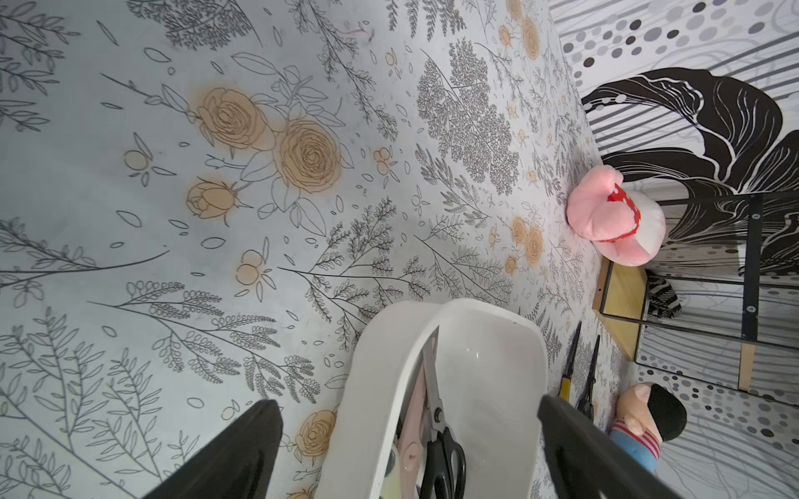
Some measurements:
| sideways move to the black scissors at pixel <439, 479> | 3 cm right. |
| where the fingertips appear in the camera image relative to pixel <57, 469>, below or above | Above. |
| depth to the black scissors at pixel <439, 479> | 21 cm. |
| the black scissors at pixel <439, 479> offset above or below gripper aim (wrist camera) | 15 cm down. |
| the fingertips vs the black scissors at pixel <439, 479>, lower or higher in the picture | Higher. |
